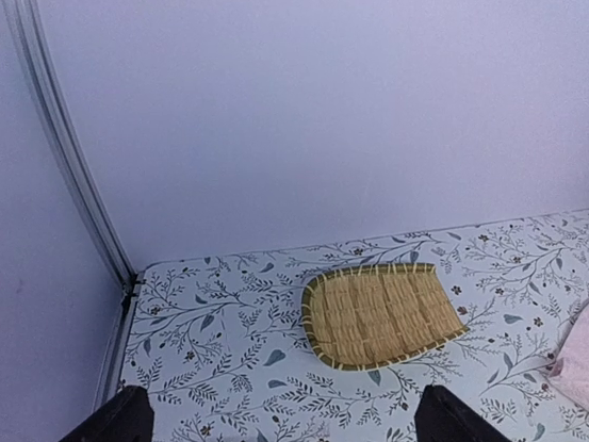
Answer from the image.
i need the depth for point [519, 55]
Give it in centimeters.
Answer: 43.4cm
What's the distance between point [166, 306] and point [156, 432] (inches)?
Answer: 8.1in
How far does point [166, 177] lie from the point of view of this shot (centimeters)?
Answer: 51.1cm
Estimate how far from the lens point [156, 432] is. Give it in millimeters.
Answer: 371mm
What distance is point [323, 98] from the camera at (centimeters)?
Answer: 46.4cm
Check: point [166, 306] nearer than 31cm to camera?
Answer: no
